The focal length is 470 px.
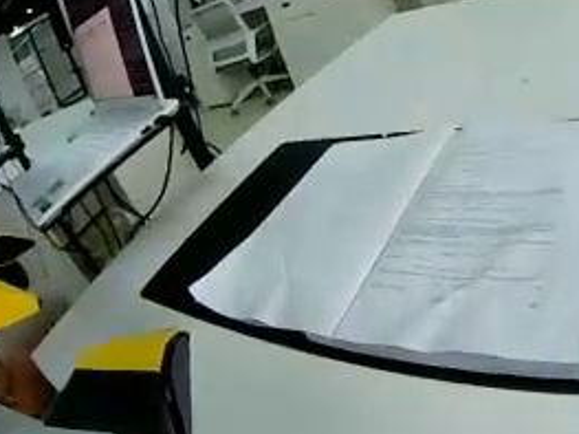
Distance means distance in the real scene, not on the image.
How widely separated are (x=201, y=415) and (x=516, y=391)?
236 mm

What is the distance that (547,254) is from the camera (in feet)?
0.950

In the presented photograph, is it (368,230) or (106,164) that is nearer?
(368,230)

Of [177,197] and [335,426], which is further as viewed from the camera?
[177,197]

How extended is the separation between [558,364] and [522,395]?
0.029 metres

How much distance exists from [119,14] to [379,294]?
0.525 metres

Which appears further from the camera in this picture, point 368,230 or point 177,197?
point 177,197

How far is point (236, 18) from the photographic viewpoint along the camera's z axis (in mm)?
3045

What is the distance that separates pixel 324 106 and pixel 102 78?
408 millimetres

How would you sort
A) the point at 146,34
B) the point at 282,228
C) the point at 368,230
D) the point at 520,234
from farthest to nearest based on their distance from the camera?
the point at 146,34 → the point at 282,228 → the point at 368,230 → the point at 520,234

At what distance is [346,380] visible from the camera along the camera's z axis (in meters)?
0.313

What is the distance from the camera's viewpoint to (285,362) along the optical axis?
354 mm

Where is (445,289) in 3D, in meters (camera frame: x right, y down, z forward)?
(0.109, 0.054, 0.317)

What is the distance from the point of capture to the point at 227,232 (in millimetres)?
561

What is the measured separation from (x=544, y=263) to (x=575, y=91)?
0.302 m

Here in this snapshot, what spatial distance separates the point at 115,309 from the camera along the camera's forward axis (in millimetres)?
537

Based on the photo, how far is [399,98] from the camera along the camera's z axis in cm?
66.3

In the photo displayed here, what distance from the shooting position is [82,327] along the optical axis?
53.8cm

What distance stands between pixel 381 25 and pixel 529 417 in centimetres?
108.6

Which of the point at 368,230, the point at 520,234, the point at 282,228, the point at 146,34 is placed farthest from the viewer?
the point at 146,34

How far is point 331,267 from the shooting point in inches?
15.88

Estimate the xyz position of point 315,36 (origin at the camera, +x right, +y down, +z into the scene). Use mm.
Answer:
(126, -1099, 2719)

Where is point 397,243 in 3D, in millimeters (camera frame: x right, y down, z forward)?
(90, 23, 386)
